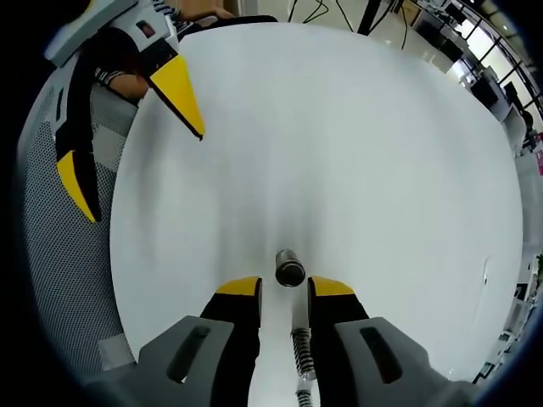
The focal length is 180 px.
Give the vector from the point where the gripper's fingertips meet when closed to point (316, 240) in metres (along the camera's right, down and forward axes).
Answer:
(0.027, -0.030, 0.019)

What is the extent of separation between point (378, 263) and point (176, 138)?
0.778 ft

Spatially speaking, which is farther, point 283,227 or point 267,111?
point 267,111

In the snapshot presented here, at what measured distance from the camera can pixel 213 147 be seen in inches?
6.29

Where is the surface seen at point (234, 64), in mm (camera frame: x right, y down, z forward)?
(-58, -182, 185)

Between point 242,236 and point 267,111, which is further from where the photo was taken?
point 267,111

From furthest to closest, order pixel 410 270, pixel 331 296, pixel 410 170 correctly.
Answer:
pixel 410 170 → pixel 410 270 → pixel 331 296

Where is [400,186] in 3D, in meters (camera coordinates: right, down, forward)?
(0.126, -0.016, 0.154)

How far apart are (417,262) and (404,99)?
0.711 feet

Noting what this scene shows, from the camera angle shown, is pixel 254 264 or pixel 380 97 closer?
pixel 254 264

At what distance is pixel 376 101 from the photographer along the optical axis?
0.575 feet

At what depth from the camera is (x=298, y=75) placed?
7.07 inches

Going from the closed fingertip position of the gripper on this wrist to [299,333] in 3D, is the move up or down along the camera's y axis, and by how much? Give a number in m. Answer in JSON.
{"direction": "down", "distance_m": 0.050}

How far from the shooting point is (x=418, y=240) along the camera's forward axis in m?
0.144

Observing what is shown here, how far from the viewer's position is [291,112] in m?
0.168

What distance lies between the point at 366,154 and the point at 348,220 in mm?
70

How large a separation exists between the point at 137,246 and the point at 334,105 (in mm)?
259

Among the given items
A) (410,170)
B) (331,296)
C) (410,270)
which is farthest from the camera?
(410,170)

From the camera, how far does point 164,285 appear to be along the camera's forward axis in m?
0.134

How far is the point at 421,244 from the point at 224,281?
0.199m

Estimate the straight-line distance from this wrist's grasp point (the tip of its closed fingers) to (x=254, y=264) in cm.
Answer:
2.9

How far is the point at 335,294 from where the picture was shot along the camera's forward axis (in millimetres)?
77

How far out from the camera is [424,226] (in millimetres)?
146

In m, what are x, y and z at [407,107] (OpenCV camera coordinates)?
(0.181, -0.131, 0.177)

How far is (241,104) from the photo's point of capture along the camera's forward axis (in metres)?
0.170

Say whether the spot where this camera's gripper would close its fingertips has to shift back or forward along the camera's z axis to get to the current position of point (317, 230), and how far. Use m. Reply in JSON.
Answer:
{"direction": "forward", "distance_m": 0.020}

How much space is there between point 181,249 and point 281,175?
4.40 inches
